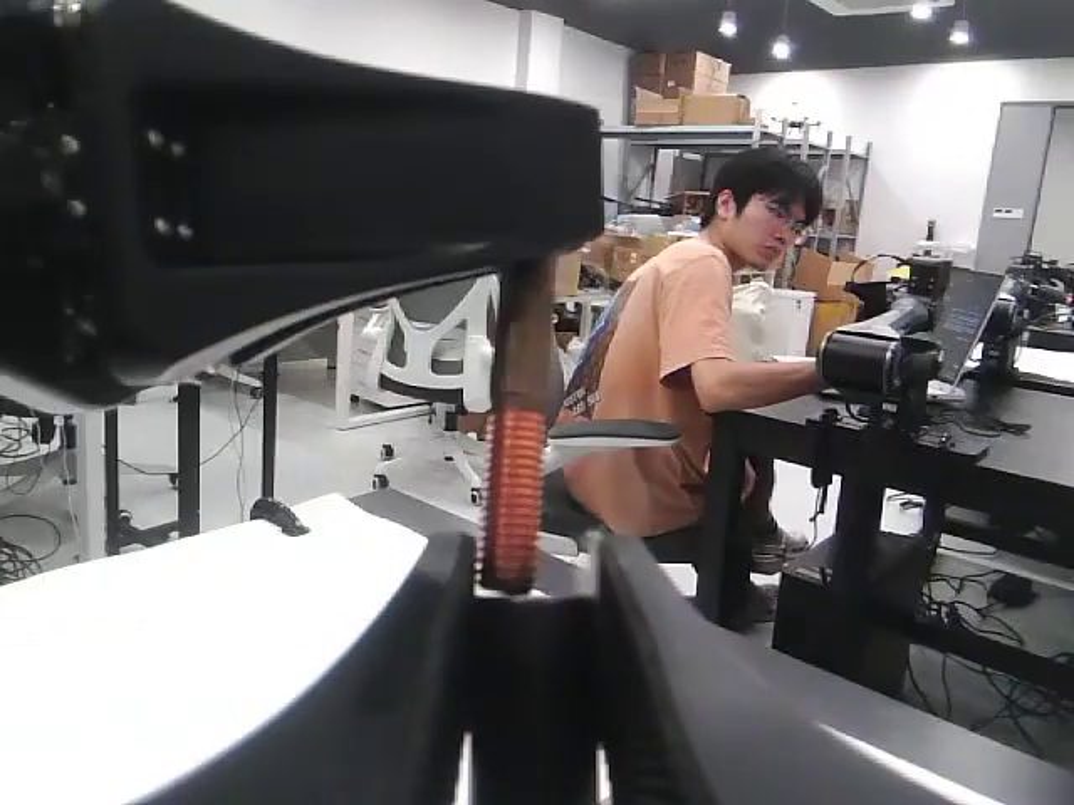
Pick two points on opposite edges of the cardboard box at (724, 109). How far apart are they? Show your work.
Actual span: about 41.5 cm
Endpoints: (682, 109), (749, 109)
Span in pixels = 749 - 682 = 67 px
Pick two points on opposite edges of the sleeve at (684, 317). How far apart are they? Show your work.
Actual span: about 12.7 cm
Endpoints: (658, 319), (730, 315)
Span in pixels = sqrt((730 - 658)^2 + (319 - 315)^2) = 72 px
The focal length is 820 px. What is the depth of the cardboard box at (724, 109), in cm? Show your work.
Depth = focal length * actual span / span in pixels = 820 * 41.5 / 67 = 507.9 cm
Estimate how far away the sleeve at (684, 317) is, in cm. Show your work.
Depth = focal length * actual span / span in pixels = 820 * 12.7 / 72 = 144.6 cm
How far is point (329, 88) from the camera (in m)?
0.12
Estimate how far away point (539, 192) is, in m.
0.13
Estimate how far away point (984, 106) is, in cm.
507.4
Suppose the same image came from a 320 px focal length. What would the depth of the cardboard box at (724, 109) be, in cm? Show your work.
Depth = focal length * actual span / span in pixels = 320 * 41.5 / 67 = 198.2 cm
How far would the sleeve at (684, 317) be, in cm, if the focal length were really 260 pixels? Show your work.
Depth = focal length * actual span / span in pixels = 260 * 12.7 / 72 = 45.9 cm
